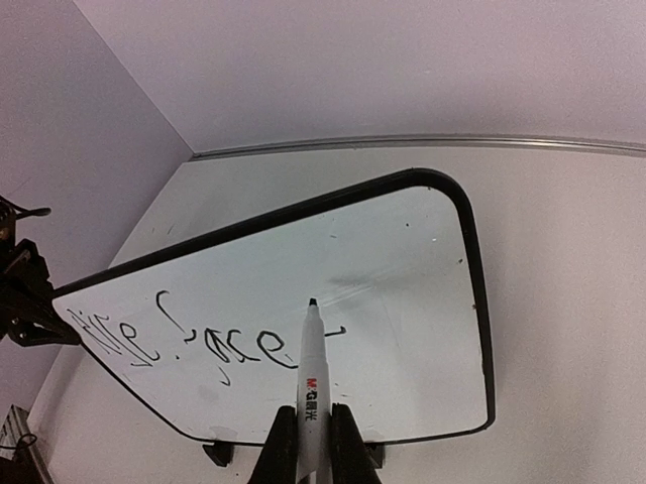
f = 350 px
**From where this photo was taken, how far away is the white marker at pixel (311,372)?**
Depth: 0.10 m.

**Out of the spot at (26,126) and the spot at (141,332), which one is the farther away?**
The spot at (26,126), it's more distant.

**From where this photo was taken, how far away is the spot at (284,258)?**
Approximately 0.15 m.

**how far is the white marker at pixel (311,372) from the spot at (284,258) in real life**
It's about 0.06 m.

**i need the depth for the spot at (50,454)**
0.41 m, roughly.

